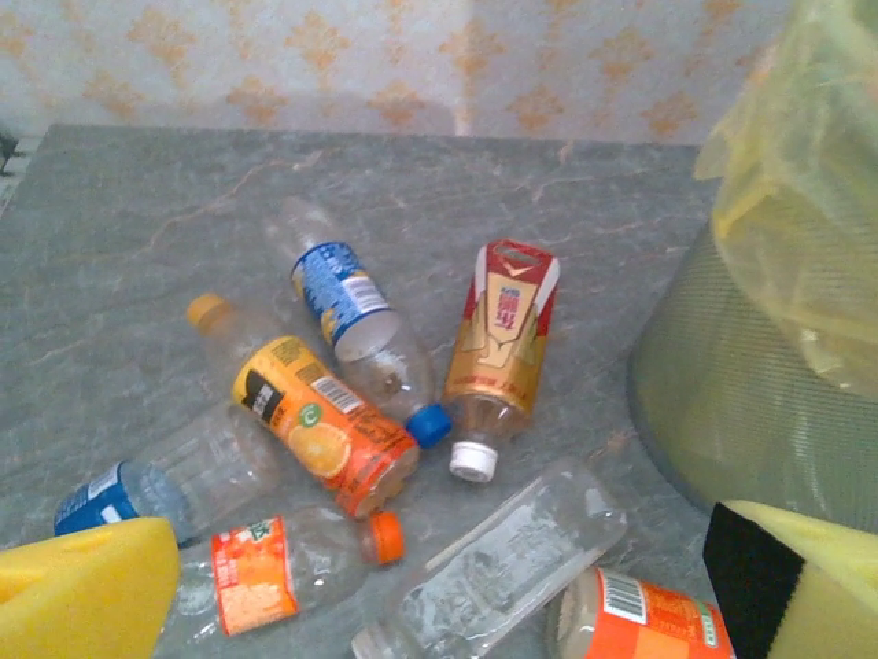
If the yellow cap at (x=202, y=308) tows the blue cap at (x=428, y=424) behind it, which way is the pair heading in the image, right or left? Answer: Left
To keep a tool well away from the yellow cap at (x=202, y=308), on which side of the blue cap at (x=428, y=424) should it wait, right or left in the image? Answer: Right
